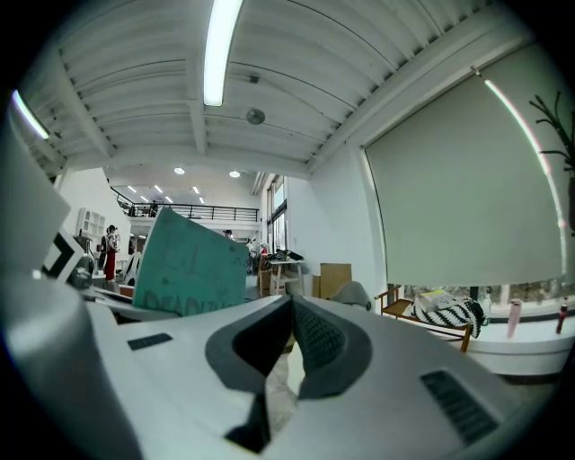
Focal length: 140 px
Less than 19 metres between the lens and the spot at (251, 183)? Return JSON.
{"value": true}
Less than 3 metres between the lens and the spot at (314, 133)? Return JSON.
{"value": true}
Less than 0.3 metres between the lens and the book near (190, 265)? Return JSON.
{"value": true}
